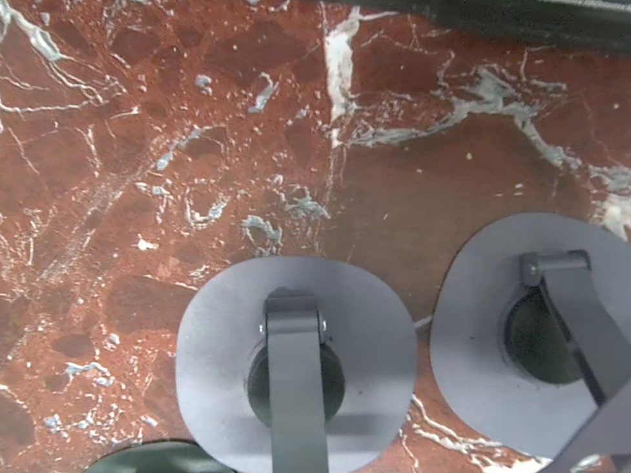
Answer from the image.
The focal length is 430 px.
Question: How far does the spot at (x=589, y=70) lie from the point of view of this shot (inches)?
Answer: approx. 7.0 in

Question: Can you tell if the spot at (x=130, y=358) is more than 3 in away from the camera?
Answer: yes

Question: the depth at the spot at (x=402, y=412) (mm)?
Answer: approx. 152 mm

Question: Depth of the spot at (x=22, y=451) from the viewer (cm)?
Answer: approx. 16.9 cm

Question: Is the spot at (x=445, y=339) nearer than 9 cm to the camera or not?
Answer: no

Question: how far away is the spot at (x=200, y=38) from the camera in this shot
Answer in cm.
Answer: approx. 18.8 cm

